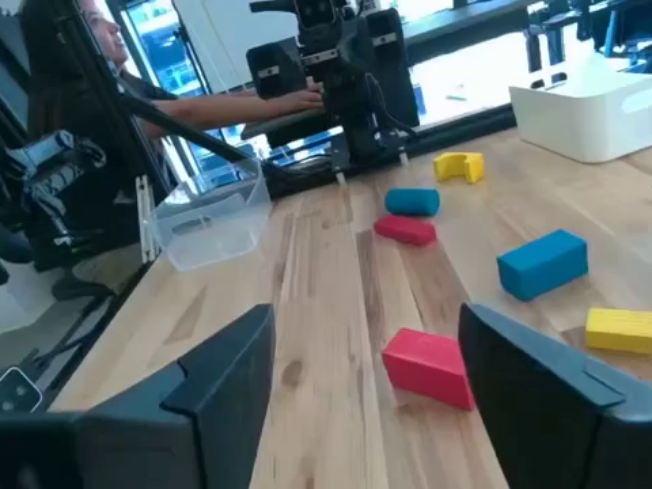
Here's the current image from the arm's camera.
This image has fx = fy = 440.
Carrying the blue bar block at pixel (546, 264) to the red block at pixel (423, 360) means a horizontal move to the left in the frame.
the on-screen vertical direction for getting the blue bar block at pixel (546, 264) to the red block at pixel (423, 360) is down
